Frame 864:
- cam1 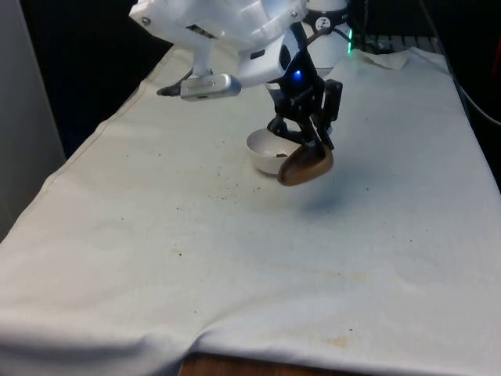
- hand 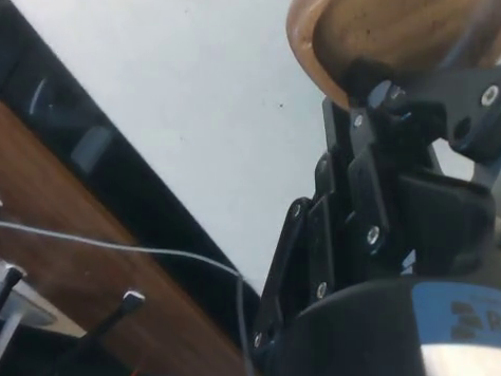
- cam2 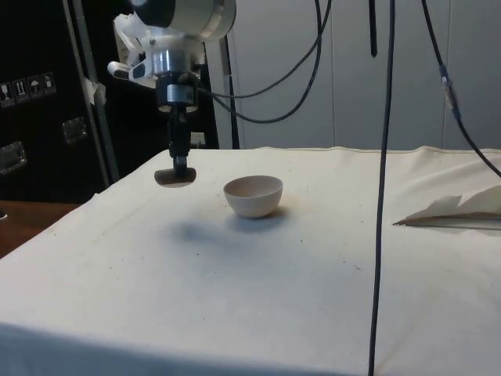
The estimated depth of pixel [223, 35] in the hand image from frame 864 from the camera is 16.6 inches.
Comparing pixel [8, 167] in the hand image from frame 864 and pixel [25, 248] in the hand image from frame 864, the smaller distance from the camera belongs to pixel [8, 167] in the hand image from frame 864.
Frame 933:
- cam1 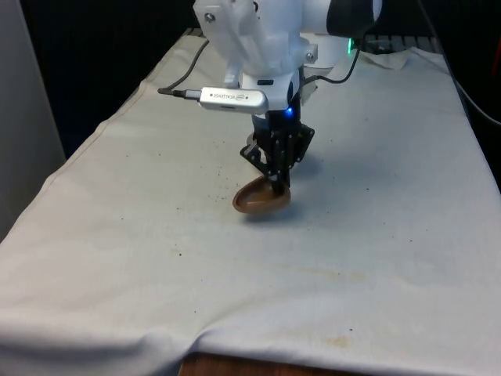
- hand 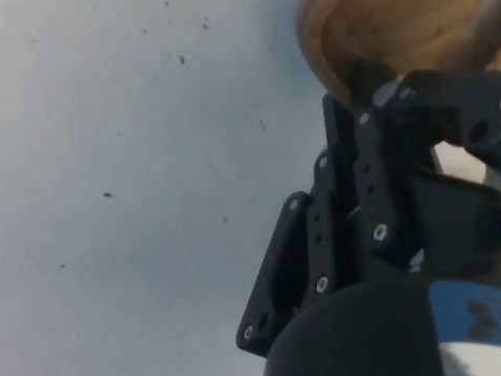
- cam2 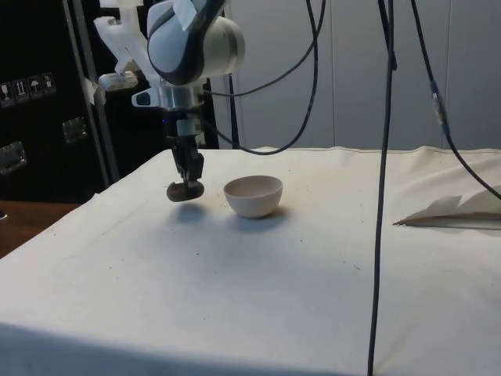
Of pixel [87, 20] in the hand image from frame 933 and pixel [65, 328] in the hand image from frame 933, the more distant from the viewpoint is pixel [65, 328] in the hand image from frame 933.
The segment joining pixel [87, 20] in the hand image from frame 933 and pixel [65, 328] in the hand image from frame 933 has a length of 9.6 inches.
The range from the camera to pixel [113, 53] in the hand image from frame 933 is 12.1 inches.
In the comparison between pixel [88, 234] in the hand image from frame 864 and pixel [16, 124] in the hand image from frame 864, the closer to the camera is pixel [16, 124] in the hand image from frame 864.
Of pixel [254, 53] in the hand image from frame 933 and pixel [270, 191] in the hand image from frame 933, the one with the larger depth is pixel [270, 191] in the hand image from frame 933.
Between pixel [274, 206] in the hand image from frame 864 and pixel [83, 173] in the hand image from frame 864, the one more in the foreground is pixel [274, 206] in the hand image from frame 864.
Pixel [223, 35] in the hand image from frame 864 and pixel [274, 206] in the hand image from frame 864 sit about 7.7 inches from each other.
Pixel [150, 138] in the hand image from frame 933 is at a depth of 13.3 inches.
